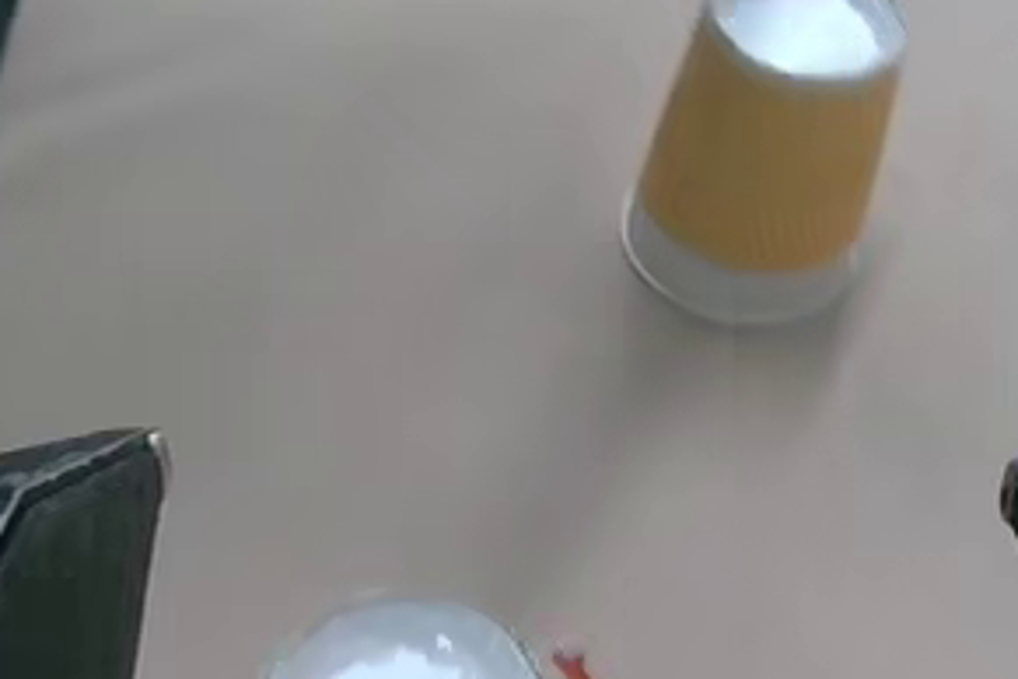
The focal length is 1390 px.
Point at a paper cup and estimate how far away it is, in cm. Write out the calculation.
Pixel: (746, 208)
Endpoints: (663, 114), (878, 163)
Span in the image = sqrt((878 - 663)^2 + (163 - 114)^2) = 221 px
True span: about 5.9 cm
Distance from the camera = focal length * true span / span in the image = 1390 * 5.9 / 221 = 37.1 cm
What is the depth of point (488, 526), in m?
0.352
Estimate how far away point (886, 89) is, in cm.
35.5
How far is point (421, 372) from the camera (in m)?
0.379
